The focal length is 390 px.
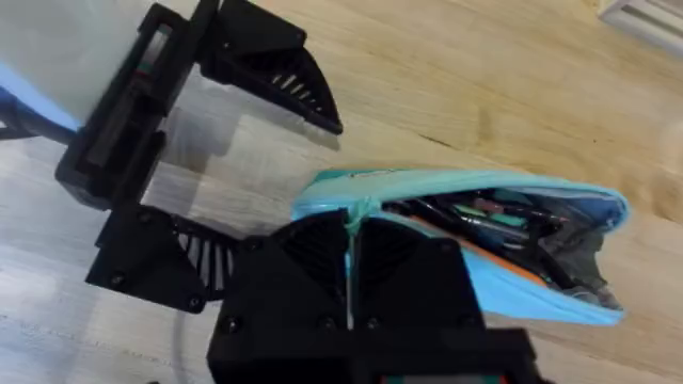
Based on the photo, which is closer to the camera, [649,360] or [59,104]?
[59,104]

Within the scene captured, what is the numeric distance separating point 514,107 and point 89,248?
0.373 meters

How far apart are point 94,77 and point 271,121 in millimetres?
161

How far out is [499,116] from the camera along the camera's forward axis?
35.8 cm

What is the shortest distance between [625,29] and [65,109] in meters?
0.477

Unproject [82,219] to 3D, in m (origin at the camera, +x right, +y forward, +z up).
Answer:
(-0.197, 0.291, -0.025)

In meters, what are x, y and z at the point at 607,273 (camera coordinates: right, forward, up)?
(0.233, 0.347, -0.078)

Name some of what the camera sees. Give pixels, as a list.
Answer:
- pens [502,218]

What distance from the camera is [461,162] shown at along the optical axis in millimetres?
342

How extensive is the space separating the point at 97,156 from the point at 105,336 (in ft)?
0.575

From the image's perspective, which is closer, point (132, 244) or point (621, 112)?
point (132, 244)

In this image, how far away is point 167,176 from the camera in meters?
0.306

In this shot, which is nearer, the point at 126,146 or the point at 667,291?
the point at 126,146

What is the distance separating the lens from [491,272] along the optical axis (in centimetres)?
22.0

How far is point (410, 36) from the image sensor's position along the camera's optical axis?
14.10 inches

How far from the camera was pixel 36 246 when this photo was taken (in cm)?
28.4

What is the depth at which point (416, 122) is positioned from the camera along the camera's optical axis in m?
0.344

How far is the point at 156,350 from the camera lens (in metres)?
0.284
